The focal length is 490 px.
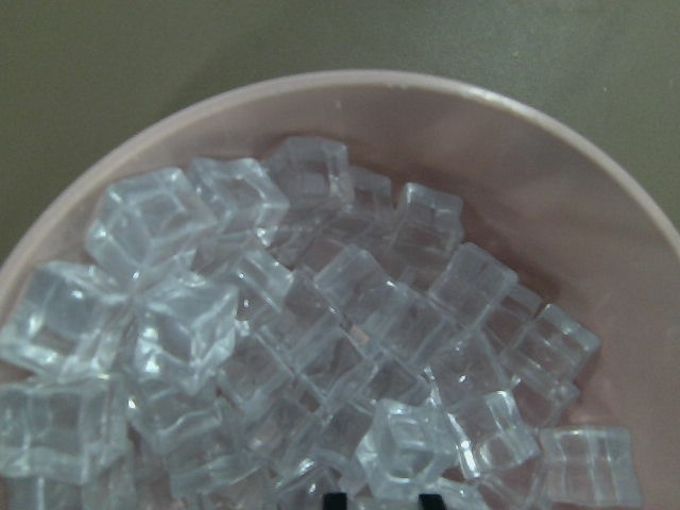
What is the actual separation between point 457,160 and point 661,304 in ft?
0.240

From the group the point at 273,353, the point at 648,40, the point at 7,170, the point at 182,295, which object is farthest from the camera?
the point at 648,40

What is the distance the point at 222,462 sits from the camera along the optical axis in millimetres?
158

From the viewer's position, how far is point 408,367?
0.170 m

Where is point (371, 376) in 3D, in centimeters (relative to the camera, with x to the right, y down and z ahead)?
(1.0, 4.2, 16.7)

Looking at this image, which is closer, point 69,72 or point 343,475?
point 343,475

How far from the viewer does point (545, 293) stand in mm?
180

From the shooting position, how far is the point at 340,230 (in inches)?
6.57

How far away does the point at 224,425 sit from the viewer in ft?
0.513

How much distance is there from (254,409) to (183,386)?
0.090ft

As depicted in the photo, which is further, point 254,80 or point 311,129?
point 254,80

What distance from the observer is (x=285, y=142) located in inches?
5.92

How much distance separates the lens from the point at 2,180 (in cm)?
19.9

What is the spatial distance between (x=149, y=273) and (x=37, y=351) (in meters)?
0.032

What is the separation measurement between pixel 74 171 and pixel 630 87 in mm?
255

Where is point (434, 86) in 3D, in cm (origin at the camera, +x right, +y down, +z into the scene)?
(2.3, -4.1, 12.0)

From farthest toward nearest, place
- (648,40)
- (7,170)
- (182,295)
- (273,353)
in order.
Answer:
1. (648,40)
2. (7,170)
3. (273,353)
4. (182,295)

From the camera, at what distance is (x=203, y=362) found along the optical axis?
14.2cm

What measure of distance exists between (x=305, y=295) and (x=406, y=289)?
3.5cm

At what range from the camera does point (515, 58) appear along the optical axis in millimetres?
227

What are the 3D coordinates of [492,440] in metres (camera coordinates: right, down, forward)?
(0.053, 0.066, 0.173)

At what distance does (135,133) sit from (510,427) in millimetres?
187

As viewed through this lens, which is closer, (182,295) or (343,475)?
(182,295)
